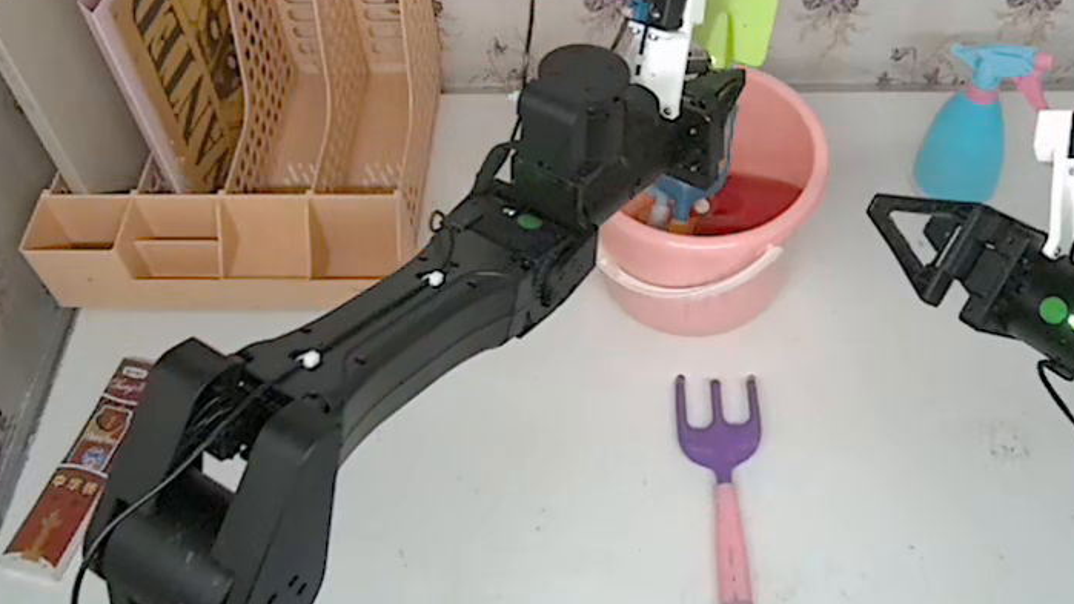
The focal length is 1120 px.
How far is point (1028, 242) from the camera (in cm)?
63.4
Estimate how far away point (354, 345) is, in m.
0.547
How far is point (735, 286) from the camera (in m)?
0.890
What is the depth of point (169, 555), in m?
0.497
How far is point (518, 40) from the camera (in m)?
1.228
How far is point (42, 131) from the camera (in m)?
0.955
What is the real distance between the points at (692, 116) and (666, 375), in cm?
33.4
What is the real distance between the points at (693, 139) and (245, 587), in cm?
41.1
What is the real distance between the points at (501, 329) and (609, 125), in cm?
13.9
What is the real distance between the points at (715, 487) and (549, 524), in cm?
14.0
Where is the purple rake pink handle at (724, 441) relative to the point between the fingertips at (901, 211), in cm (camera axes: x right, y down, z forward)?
-9.8, 19.9, 22.0
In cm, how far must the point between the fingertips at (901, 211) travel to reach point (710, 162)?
13.2
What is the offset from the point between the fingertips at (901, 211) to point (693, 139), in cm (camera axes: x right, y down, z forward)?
-13.4, -4.9, 3.7
